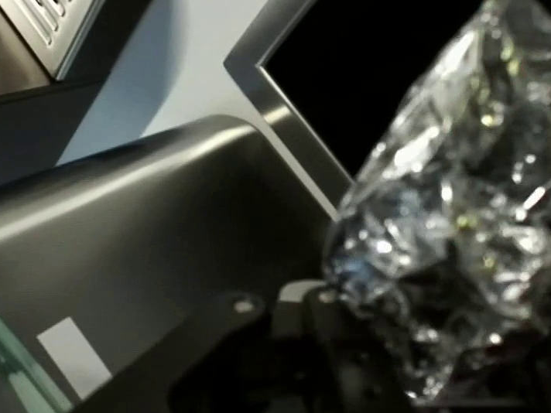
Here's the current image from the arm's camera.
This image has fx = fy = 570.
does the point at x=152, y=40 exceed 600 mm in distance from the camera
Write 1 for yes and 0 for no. 0
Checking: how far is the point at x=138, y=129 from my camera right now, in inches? 13.6 in
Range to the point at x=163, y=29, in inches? 12.1 in
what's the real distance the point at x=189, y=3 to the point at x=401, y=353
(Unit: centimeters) 23.4 cm
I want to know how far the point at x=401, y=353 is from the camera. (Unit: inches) 4.5 in
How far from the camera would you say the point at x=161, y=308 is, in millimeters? 205 mm
